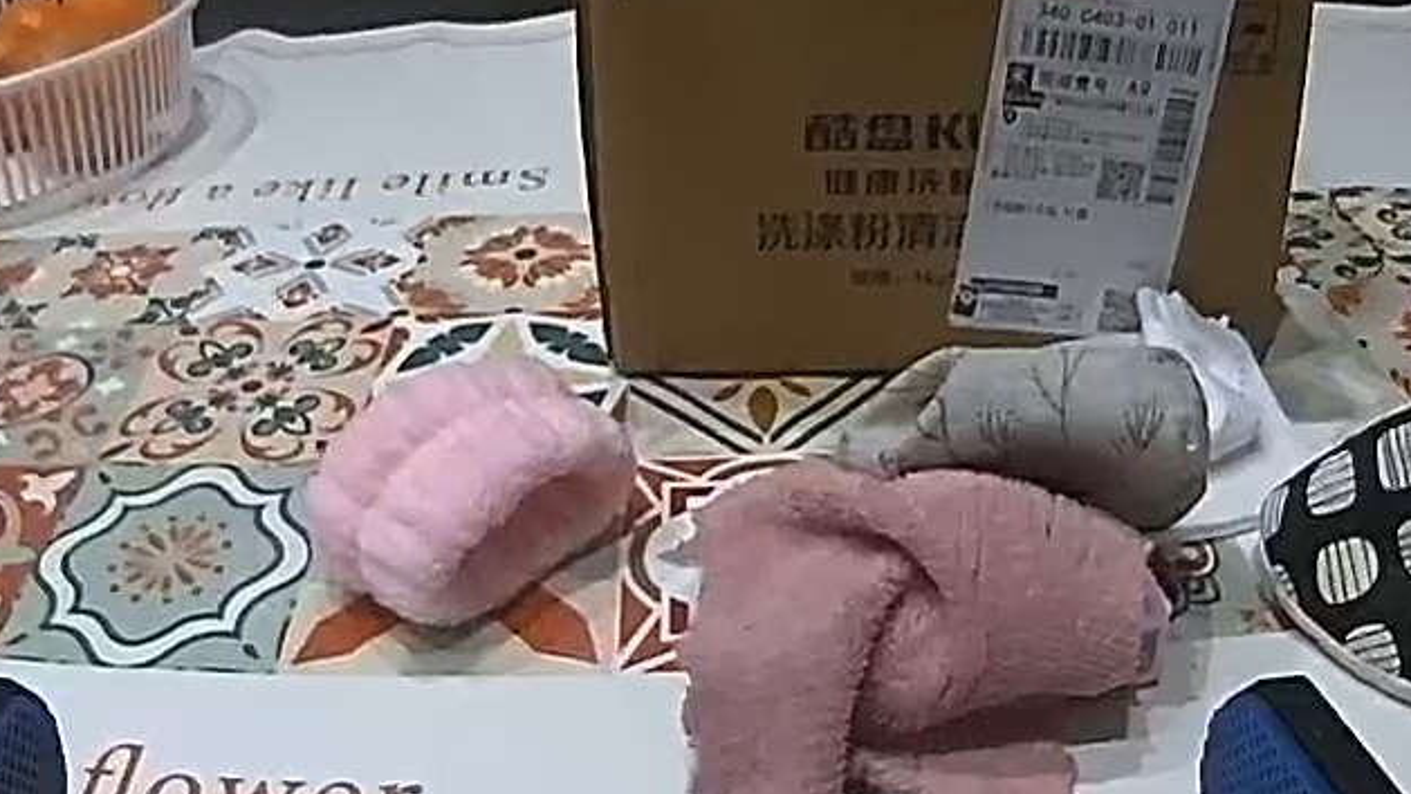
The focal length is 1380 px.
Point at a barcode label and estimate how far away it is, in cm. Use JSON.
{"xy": [1100, 176], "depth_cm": 41.5}
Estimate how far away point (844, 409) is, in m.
0.445
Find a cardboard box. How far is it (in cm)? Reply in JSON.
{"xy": [943, 108], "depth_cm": 40.9}
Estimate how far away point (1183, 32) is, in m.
0.389
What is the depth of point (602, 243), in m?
0.444
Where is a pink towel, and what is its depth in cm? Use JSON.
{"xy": [909, 658], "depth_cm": 30.1}
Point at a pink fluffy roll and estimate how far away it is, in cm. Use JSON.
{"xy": [465, 501], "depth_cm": 34.7}
